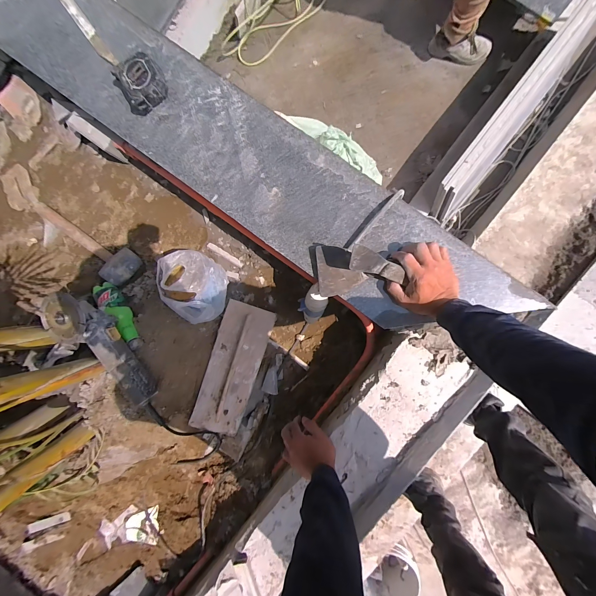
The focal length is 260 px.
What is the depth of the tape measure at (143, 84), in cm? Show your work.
Edge pixels: (126, 58), (156, 106)
Actual size ≈ 11.0 cm
Apparent size = sqrt((156 - 126)^2 + (106 - 58)^2) = 57 px
Depth = focal length * actual size / apparent size = 260 * 11.0 / 57 = 50.2 cm
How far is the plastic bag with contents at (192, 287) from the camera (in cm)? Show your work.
Edge pixels: (193, 250), (193, 324)
Actual size ≈ 17.5 cm
Apparent size = 324 - 250 = 74 px
Depth = focal length * actual size / apparent size = 260 * 17.5 / 74 = 61.5 cm
